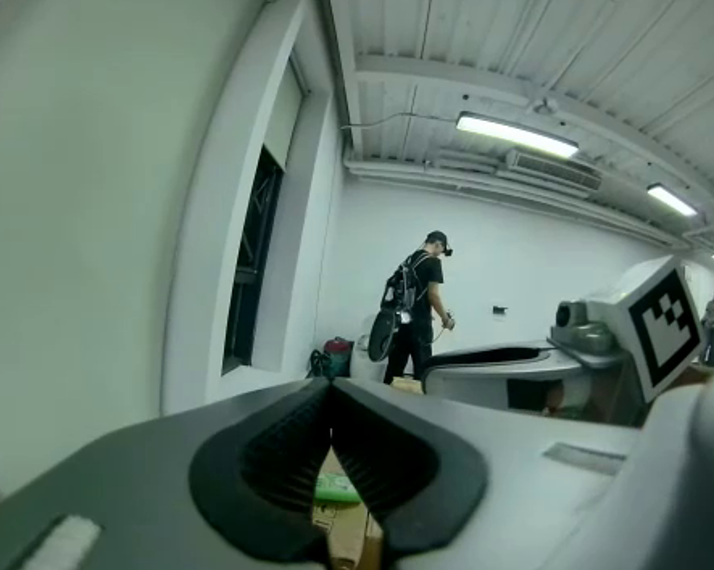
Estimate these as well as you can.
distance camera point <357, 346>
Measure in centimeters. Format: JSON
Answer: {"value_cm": 271.0}
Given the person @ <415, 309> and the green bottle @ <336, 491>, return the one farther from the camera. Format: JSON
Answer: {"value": "person"}
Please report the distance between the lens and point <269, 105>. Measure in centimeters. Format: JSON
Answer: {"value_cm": 80.9}
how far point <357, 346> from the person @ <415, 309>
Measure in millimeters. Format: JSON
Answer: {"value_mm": 847}
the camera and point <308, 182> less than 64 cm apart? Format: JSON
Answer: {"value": false}
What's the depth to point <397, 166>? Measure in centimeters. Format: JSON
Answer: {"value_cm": 259.9}
